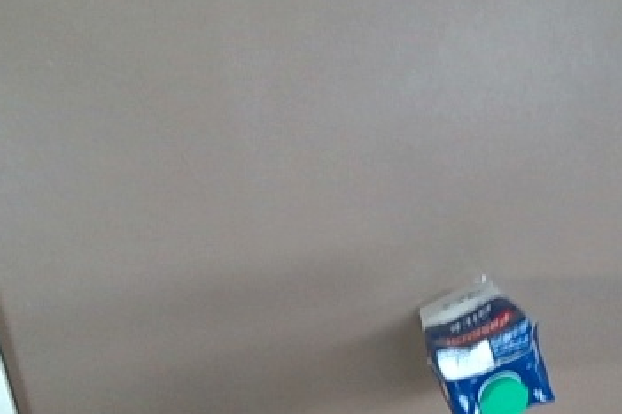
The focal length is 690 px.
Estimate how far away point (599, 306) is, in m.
0.656
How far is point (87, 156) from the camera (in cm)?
62.0
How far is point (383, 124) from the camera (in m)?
0.619
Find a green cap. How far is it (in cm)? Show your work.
Pixel: (502, 398)
Edge pixels: (479, 398), (527, 398)
Apparent size = 527 - 479 = 48 px
Actual size ≈ 3.2 cm
Distance from the camera = focal length * actual size / apparent size = 690 * 3.2 / 48 = 46.0 cm
